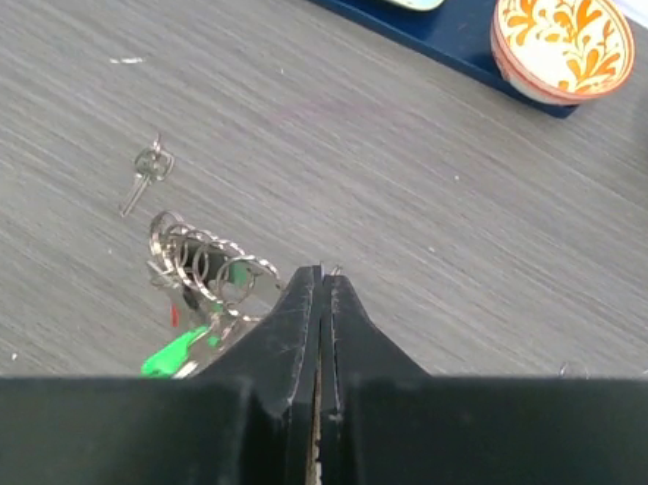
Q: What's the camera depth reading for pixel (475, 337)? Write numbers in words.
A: Three hundred seventy-nine millimetres
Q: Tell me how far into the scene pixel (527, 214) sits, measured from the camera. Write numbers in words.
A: Four hundred twenty-three millimetres
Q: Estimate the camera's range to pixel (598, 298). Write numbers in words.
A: Four hundred nine millimetres
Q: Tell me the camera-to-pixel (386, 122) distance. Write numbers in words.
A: Four hundred twenty-nine millimetres
